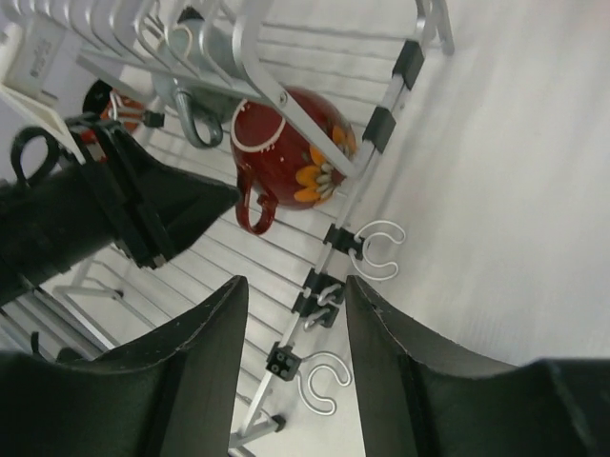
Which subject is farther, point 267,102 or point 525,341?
point 525,341

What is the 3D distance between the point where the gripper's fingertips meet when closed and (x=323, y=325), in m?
0.178

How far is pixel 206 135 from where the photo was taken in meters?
0.405

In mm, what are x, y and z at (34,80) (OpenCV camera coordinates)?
(-144, -81, 197)

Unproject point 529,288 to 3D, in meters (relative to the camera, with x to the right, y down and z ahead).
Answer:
(0.182, 0.046, 0.300)

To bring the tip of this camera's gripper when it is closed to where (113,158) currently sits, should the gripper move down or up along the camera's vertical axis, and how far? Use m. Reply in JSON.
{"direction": "up", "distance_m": 0.065}

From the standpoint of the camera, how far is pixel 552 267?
296mm

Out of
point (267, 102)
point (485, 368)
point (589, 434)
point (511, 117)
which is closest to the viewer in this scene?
point (589, 434)

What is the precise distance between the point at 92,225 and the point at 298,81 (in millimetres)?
313

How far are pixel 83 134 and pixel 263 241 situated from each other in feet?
0.770

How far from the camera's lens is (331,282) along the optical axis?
318 millimetres

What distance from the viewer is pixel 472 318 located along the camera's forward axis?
31.4 centimetres

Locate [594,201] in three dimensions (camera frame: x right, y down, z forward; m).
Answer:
(0.229, -0.024, 0.292)

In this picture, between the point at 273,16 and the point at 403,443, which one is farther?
the point at 273,16

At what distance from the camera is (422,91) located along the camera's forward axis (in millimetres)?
377

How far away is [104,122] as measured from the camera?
0.771ft

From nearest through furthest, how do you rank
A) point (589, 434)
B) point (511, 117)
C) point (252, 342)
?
point (589, 434)
point (511, 117)
point (252, 342)

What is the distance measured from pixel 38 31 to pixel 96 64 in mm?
212

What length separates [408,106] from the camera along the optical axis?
0.380m

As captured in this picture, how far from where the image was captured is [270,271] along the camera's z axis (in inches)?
15.96

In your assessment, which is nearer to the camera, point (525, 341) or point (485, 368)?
point (485, 368)

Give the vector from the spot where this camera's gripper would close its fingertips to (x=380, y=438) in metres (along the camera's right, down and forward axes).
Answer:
(0.021, 0.028, -0.063)

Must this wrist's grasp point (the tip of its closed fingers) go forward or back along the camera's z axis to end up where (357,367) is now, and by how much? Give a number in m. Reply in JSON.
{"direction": "back", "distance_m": 0.030}

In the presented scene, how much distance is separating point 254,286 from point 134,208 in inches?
7.96

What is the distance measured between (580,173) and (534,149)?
4.0 centimetres

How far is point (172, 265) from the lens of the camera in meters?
0.481

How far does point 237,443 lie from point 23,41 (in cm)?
30.7
